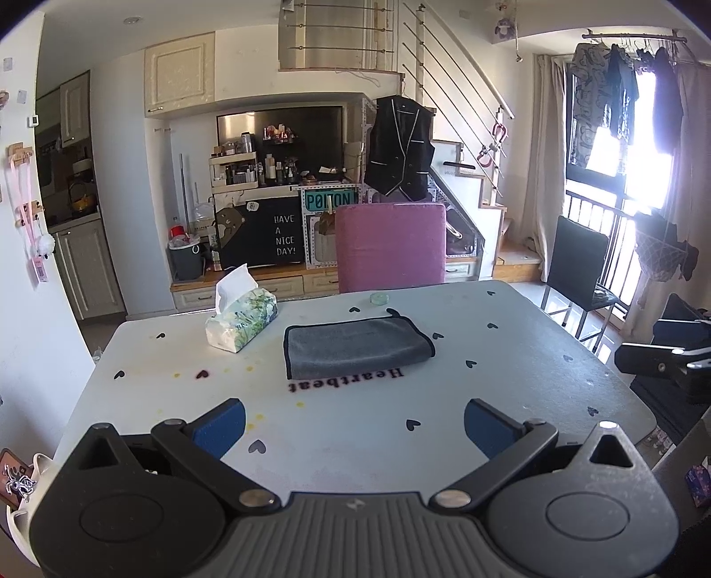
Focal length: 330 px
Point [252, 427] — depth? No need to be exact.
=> 51 centimeters.
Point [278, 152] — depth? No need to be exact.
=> 204 centimeters.
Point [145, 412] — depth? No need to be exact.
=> 52 centimeters.
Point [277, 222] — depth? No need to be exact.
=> 215 centimeters.
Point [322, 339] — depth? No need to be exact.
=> 72 centimeters.
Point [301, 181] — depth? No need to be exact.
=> 214 centimeters.
